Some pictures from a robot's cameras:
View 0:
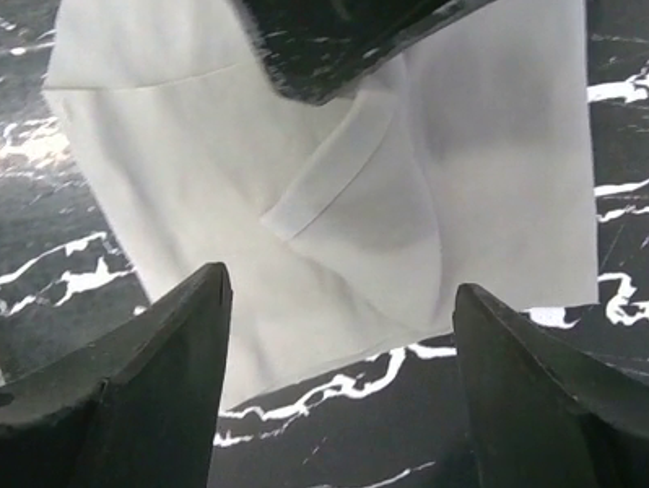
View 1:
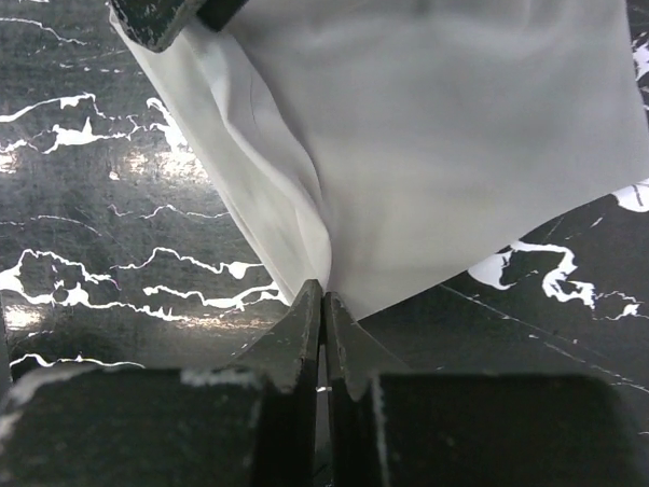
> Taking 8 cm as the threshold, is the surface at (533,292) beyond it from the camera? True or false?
true
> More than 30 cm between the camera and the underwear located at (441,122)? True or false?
false
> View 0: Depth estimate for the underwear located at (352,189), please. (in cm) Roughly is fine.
22 cm
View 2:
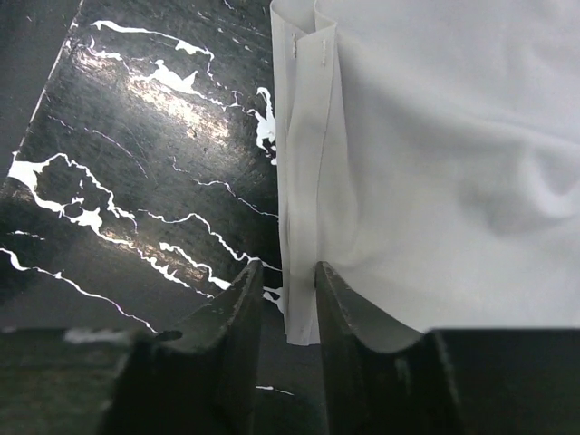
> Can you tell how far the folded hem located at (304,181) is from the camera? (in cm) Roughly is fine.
14 cm
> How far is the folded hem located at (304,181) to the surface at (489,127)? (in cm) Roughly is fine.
8 cm
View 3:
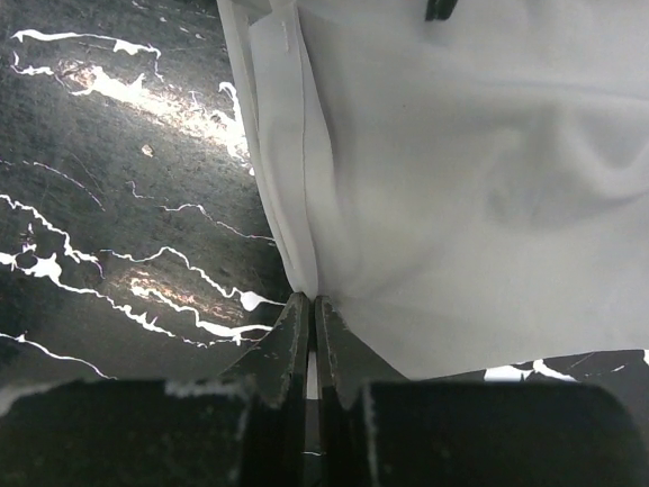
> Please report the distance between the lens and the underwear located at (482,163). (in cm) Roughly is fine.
14 cm
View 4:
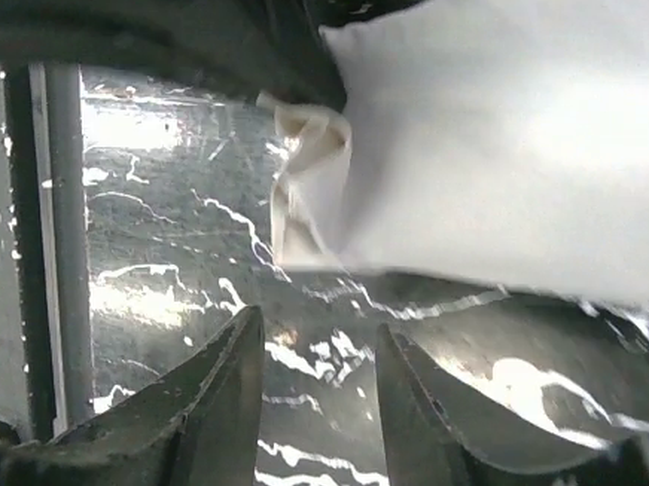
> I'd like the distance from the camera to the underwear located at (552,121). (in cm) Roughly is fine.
16 cm
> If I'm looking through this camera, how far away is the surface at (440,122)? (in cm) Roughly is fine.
17 cm
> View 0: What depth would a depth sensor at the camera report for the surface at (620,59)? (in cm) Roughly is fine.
21 cm
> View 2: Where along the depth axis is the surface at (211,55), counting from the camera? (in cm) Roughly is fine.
13 cm
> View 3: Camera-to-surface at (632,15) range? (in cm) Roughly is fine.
13 cm
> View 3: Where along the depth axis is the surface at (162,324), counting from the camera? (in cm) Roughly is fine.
15 cm
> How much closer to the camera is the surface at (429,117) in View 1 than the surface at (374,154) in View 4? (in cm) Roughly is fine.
3 cm
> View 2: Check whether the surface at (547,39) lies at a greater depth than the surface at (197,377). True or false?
true
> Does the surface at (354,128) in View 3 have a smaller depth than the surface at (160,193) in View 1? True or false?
true
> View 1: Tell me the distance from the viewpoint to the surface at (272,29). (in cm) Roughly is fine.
15 cm
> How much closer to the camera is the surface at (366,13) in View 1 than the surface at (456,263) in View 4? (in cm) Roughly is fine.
3 cm
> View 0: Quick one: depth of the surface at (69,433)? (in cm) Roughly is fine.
7 cm
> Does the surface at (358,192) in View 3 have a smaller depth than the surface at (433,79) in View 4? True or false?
true
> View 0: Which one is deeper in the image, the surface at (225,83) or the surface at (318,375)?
the surface at (318,375)
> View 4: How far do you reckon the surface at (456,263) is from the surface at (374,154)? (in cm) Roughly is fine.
4 cm
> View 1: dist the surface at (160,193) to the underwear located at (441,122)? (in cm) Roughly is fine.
11 cm
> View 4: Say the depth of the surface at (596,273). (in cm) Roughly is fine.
16 cm
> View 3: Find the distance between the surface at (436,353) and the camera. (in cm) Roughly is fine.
16 cm
